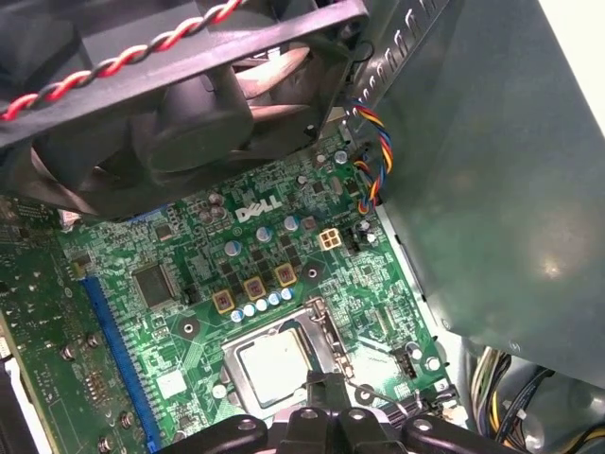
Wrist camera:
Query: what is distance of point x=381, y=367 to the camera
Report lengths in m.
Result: Roughly 0.215 m.
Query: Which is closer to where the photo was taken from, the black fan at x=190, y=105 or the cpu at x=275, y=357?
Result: The nearer one is the black fan.
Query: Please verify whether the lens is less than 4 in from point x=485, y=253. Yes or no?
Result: No.
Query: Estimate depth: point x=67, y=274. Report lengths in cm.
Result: 18.1 cm from the camera.
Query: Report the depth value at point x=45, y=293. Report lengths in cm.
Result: Roughly 15.8 cm from the viewpoint.
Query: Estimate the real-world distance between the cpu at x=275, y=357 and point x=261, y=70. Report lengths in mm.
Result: roughly 147 mm
